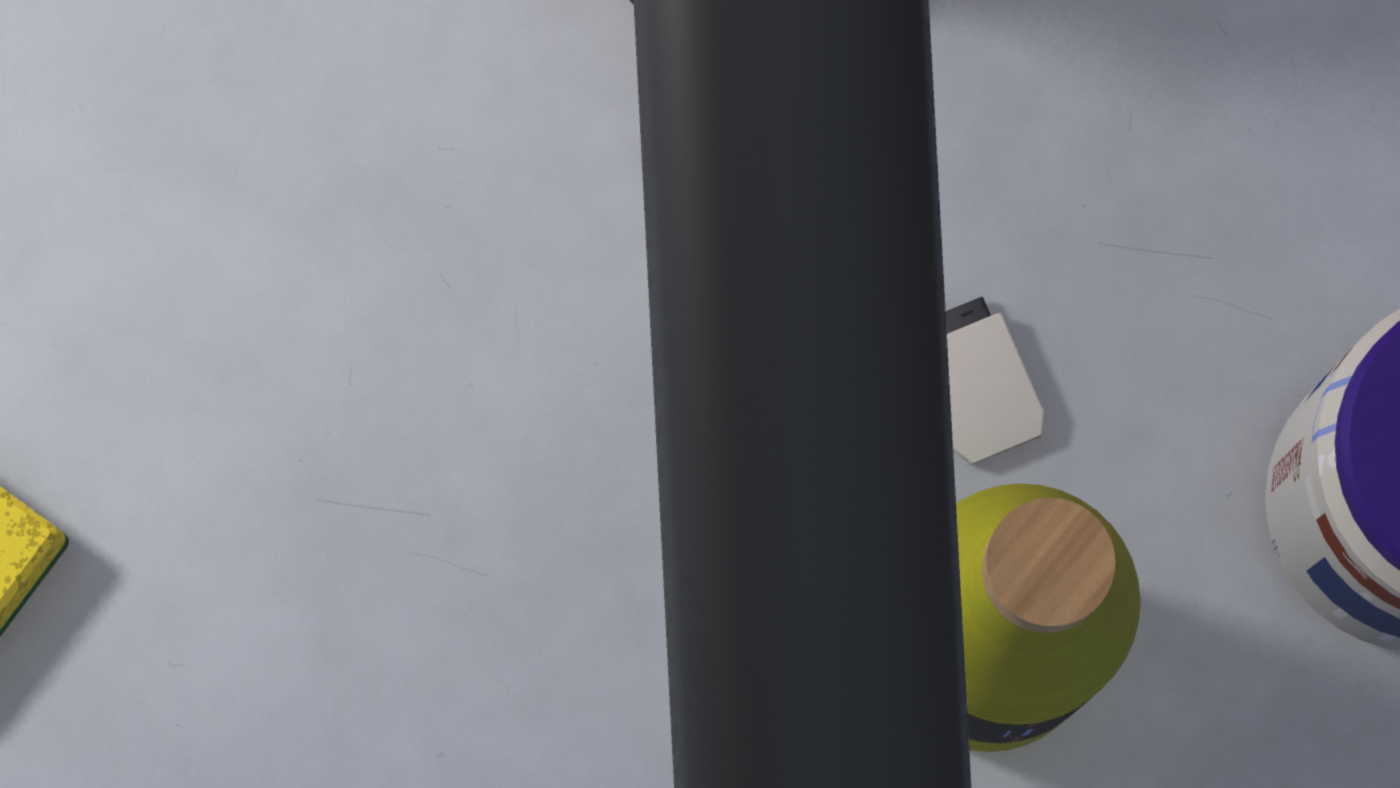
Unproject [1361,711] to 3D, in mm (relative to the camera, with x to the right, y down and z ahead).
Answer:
(189, 91, 1217)

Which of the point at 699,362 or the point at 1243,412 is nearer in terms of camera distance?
the point at 699,362

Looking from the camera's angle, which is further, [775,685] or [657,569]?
[657,569]

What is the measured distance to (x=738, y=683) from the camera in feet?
1.99

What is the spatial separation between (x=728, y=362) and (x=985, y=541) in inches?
17.38

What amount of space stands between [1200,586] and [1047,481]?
0.05 meters

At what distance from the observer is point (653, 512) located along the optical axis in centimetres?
122.6

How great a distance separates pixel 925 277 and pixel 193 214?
0.65m

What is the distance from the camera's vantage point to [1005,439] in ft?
4.01

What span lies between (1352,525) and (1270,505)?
0.336ft

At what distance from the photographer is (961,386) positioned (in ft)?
4.01

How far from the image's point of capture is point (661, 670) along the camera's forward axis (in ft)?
4.00

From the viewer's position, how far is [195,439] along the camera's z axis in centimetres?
123.0

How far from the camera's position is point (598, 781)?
3.987ft

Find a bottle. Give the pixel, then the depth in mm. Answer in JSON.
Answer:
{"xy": [1039, 610], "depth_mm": 990}

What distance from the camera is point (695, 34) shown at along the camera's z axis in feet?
2.01

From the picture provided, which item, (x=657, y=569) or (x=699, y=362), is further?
(x=657, y=569)

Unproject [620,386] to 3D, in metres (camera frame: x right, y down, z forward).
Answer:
(-0.023, -0.002, 1.232)
